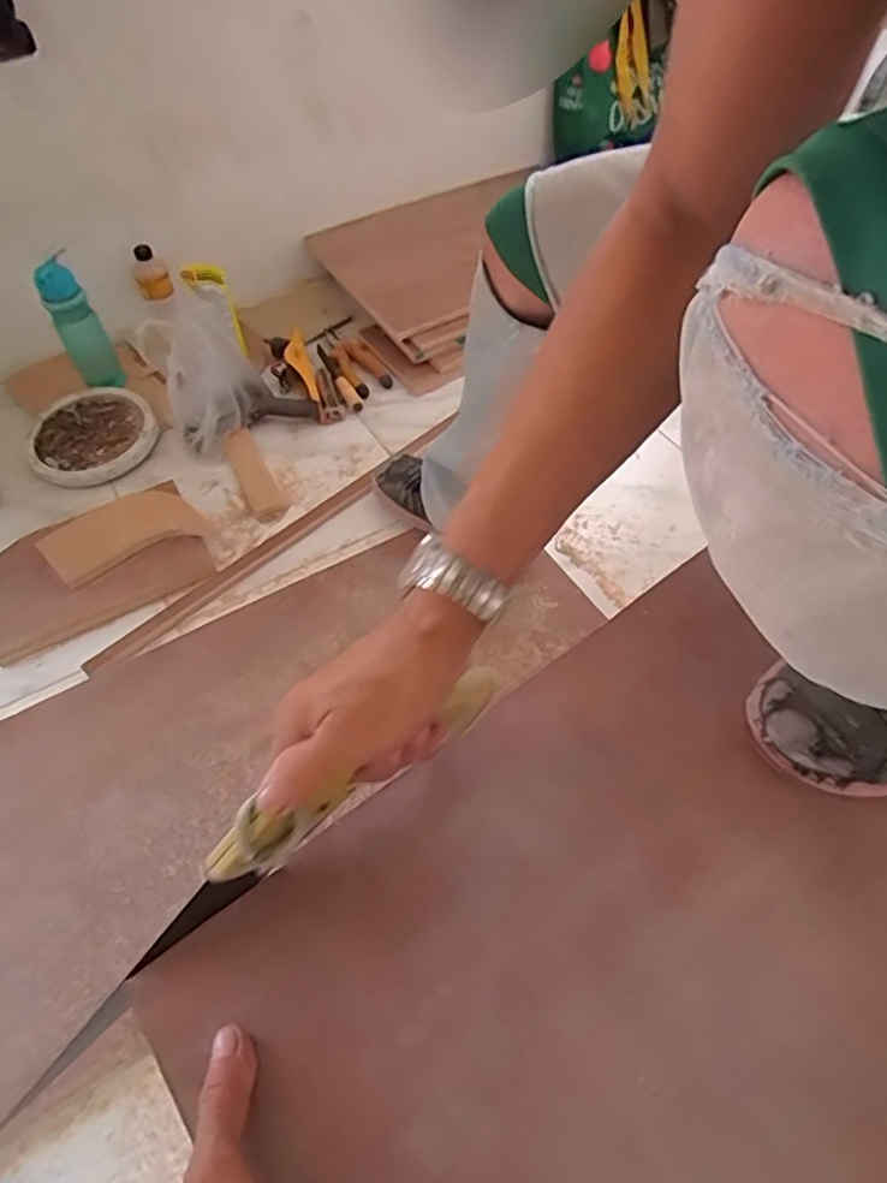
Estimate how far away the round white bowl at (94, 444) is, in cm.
112.1
